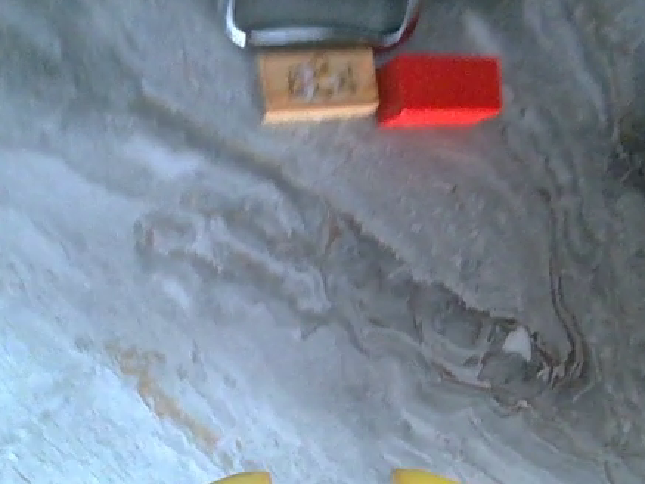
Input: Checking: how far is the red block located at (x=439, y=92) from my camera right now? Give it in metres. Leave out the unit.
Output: 0.296
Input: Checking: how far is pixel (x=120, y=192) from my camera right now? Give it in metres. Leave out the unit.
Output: 0.272
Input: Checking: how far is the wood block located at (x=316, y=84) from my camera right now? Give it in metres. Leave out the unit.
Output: 0.291
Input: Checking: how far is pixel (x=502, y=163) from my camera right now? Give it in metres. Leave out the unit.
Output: 0.343
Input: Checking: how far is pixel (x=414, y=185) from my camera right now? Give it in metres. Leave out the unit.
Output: 0.323
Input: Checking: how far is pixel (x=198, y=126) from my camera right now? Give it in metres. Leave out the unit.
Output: 0.285
